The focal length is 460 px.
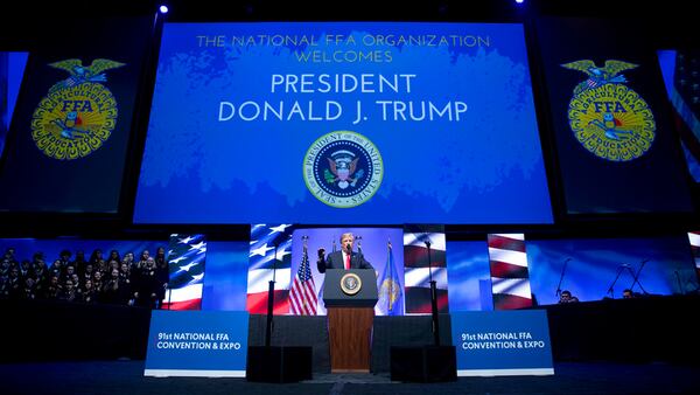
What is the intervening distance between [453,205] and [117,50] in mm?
6577

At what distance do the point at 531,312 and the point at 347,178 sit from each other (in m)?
4.15

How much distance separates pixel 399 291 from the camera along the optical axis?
7465mm

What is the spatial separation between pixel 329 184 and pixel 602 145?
4.57 m

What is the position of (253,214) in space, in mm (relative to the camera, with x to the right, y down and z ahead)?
(-1517, 267, 7242)

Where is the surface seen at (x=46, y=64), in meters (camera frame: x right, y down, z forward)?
(-5.45, -2.37, 8.23)

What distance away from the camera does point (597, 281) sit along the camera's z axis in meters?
8.87

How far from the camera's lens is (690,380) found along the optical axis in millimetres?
3477

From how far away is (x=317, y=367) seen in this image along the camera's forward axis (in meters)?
4.25

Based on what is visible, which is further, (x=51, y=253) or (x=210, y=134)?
(x=51, y=253)

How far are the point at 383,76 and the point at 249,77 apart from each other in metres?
2.34

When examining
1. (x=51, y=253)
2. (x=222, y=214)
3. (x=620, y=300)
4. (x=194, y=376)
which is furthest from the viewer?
(x=51, y=253)

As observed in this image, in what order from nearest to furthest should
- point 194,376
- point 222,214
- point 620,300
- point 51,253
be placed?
point 194,376 → point 620,300 → point 222,214 → point 51,253

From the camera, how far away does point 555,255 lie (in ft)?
29.7

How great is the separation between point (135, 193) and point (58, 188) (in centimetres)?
120

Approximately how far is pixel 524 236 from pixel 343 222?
333 cm

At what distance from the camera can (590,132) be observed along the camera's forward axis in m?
7.71

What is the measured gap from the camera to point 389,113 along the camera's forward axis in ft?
25.4

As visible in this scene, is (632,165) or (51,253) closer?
(632,165)

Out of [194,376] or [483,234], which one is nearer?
[194,376]

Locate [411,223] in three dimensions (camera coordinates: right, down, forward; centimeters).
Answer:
(97, 41, 726)

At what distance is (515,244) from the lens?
7773mm

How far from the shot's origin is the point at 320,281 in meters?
7.57
